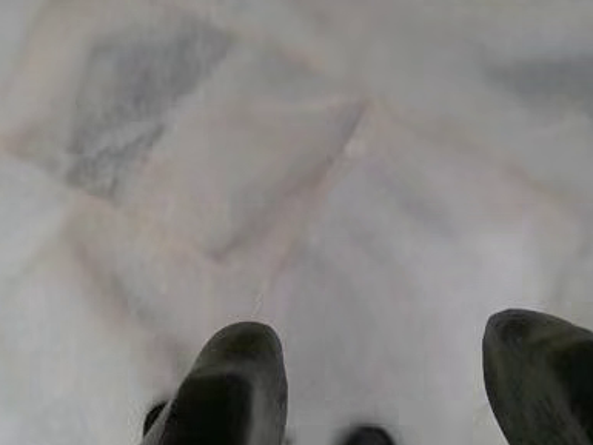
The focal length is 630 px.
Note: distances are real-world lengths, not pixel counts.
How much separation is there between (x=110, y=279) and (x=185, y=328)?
110 mm

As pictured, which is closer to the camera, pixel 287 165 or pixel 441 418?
pixel 441 418

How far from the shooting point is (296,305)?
695mm

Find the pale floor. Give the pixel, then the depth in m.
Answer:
[341, 184], 0.720 m

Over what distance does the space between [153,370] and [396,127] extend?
39.2 cm

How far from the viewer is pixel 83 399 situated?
709 millimetres

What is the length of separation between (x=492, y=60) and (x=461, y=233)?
21.2 cm

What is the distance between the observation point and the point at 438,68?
0.740 m

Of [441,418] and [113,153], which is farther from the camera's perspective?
[113,153]

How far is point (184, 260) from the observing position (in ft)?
2.390

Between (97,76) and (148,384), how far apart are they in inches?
15.38

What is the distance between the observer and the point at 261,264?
713 millimetres

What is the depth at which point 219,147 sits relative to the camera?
756 mm

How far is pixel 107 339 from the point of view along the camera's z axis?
0.721 metres

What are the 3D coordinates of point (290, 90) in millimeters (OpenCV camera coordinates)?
(-6, -155, 760)

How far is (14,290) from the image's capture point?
755 mm

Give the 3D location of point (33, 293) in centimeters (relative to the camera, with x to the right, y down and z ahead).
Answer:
(-31.0, 8.5, 75.0)
